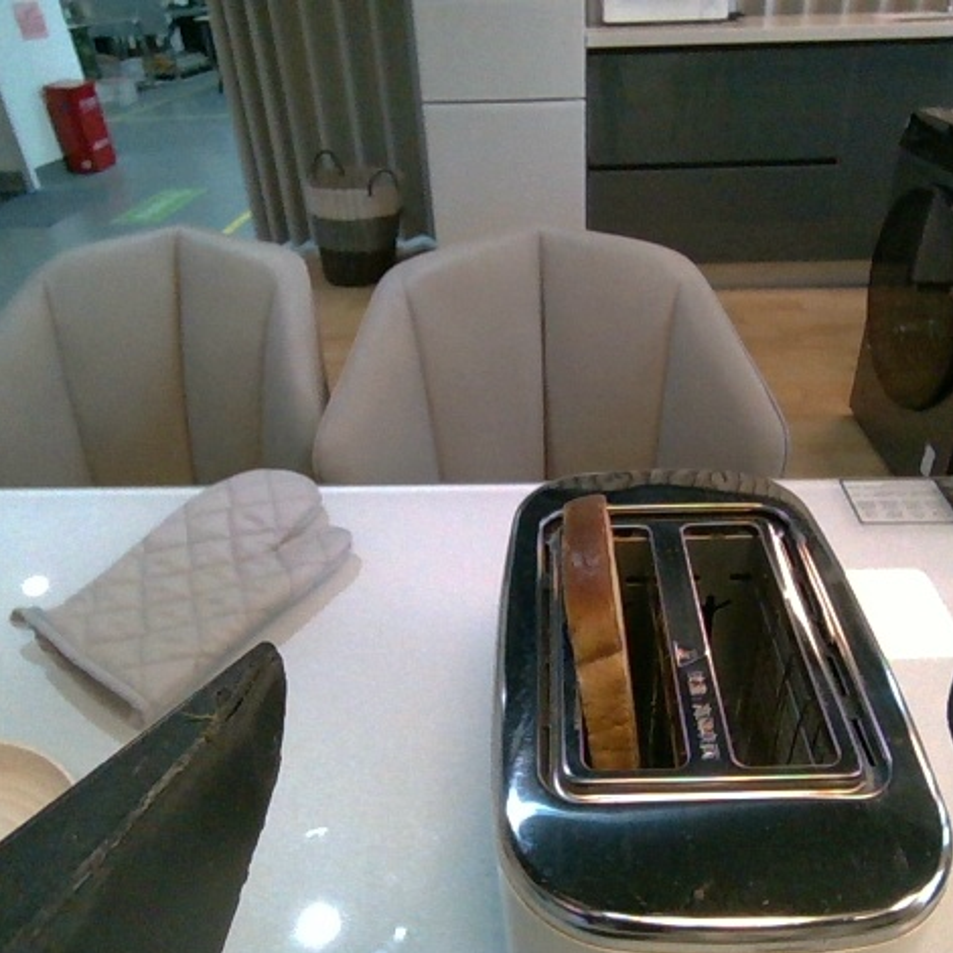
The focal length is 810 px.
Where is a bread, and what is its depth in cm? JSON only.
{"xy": [597, 629], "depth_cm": 29.8}
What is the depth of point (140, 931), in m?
0.071
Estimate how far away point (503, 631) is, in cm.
33.7
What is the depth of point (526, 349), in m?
0.915
